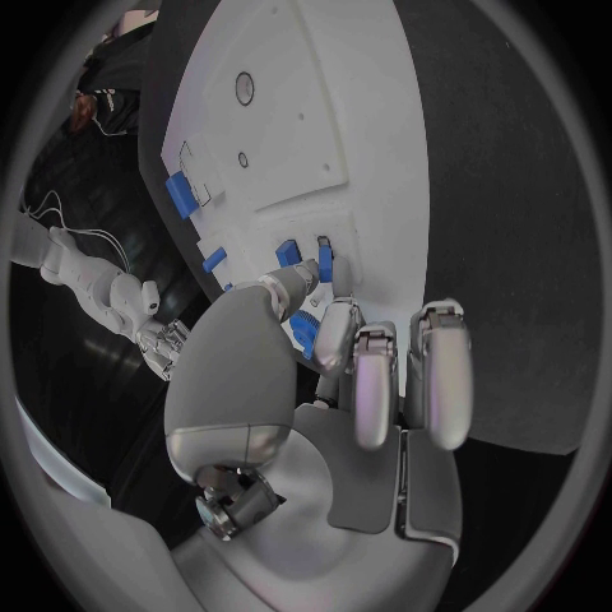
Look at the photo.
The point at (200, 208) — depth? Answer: The depth is 0.233 metres.
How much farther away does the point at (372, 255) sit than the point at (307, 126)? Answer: 0.037 metres, approximately.
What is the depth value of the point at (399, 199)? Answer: It's about 0.090 metres away.
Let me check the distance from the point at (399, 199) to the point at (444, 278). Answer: ~0.055 metres
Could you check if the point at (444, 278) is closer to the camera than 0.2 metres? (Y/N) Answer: Y
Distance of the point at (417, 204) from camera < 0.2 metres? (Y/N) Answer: Y
